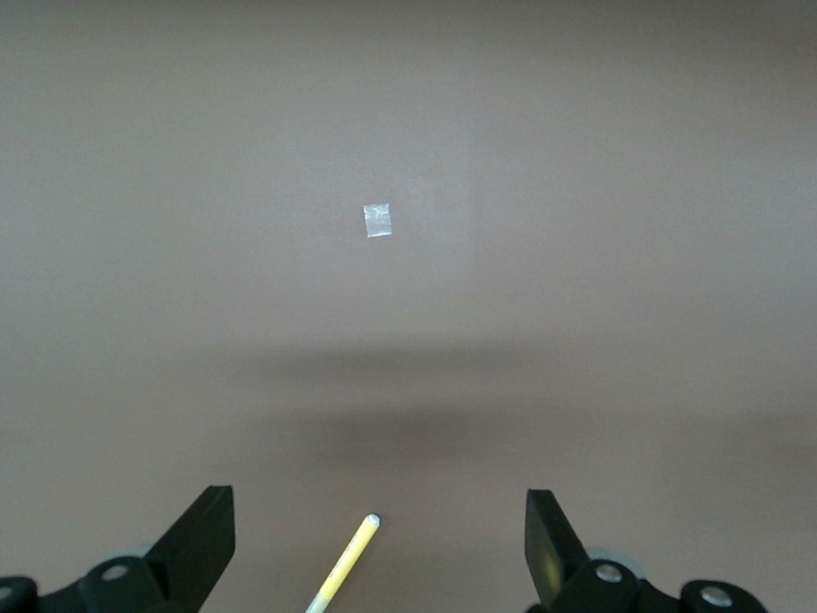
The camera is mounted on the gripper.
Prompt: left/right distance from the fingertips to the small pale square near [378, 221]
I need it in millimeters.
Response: Best guess: 23mm to the left.

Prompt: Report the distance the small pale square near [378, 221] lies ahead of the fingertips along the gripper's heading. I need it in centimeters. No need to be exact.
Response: Something like 32cm.

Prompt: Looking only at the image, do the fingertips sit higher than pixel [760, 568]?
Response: Yes.

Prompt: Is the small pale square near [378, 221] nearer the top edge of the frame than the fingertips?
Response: Yes.

